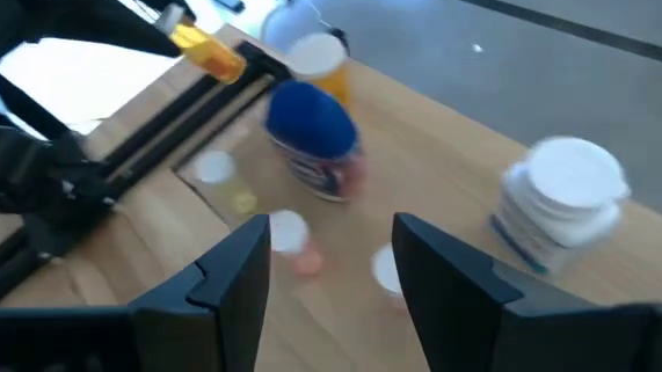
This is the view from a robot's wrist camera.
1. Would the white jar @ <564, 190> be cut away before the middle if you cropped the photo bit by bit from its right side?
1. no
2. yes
2
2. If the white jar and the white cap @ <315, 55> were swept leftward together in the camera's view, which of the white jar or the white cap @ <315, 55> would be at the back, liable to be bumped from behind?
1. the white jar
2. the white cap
1
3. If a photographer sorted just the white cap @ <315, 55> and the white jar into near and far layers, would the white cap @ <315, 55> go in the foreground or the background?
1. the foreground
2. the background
2
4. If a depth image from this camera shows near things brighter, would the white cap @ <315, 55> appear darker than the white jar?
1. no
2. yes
2
